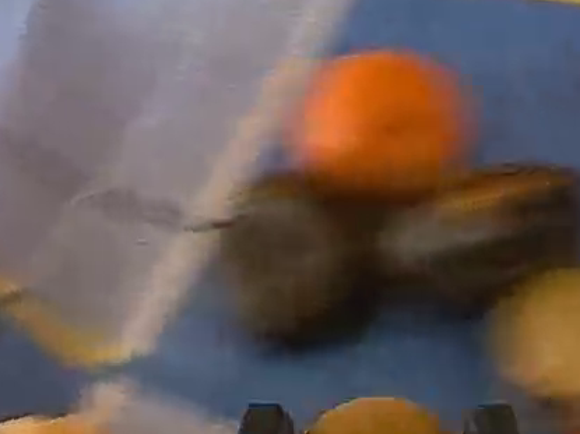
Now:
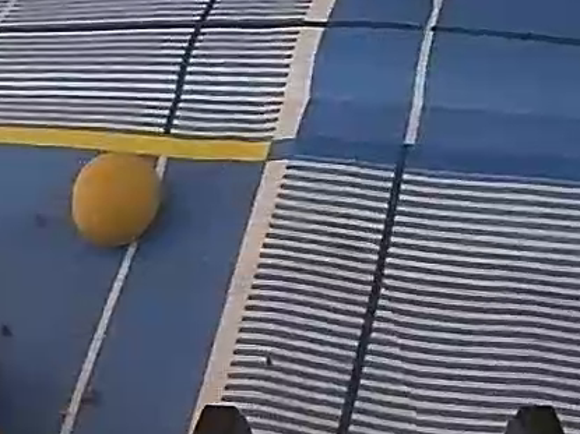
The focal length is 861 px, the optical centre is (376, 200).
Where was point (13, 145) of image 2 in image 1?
[541, 2]
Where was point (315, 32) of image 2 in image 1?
out of view
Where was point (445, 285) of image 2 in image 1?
out of view
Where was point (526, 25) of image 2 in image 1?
out of view
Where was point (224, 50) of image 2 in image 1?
out of view
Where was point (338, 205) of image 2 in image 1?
out of view
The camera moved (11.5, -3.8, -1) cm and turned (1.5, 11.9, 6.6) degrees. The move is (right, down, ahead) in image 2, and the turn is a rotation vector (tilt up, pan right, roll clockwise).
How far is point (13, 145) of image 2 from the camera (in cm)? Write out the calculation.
In image 1: (541, 2)
Lens distortion: too large to triangulate
Depth ~ 27.7 cm
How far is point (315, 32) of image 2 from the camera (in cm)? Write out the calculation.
In image 1: out of view, so can't triangulate
Depth ~ 27.6 cm
